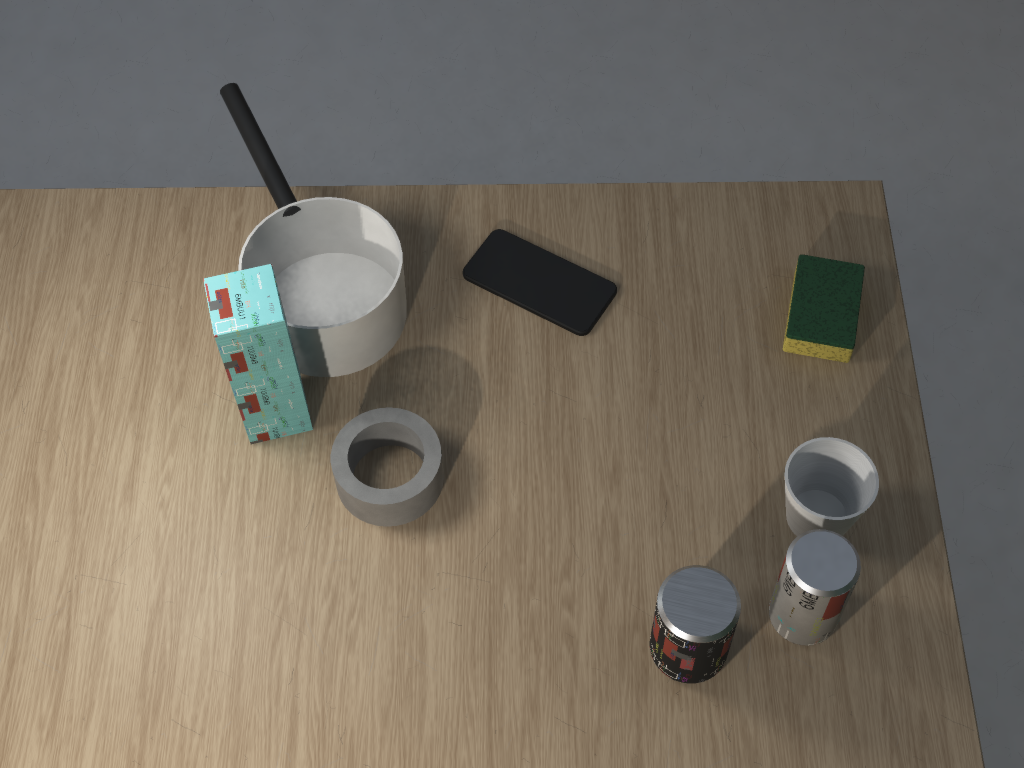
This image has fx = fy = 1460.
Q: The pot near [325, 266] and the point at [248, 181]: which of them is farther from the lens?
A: the point at [248, 181]
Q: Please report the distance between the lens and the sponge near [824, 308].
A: 1.54 m
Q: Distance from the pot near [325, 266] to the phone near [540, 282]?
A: 0.24 m
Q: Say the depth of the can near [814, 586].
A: 1.28 m
